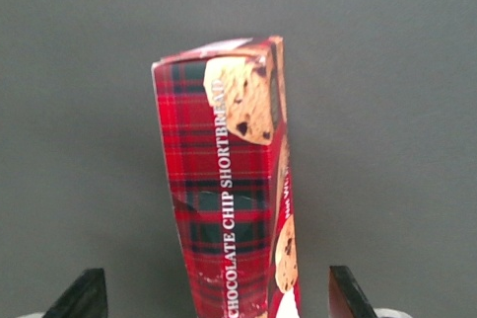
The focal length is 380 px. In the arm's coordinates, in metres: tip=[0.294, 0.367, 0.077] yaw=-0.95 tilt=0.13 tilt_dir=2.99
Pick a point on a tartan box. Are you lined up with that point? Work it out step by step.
Tartan box: at (230, 200)
Spot straight below the gripper: (214, 268)
Error right in the image ≈ 0.009 m
Error up in the image ≈ 0.033 m
Image right, in the arm's axes = (cos(yaw), sin(yaw)) = (cos(-0.95), sin(-0.95)) = (0.582, -0.813)
Image up, in the arm's axes = (-sin(yaw), cos(yaw)) = (0.813, 0.582)
Move = error right * image right + error up * image up = 0.009 * (0.582, -0.813) + 0.033 * (0.813, 0.582) = (0.032, 0.012) m
Goal = tip + move = (0.294, 0.367) + (0.032, 0.012) = (0.326, 0.379) m
Length of the move = sqrt(0.032^2 + 0.012^2) = 0.034 m
Lined up (within 0.02 m)? 0.034 >= 0.02, so no
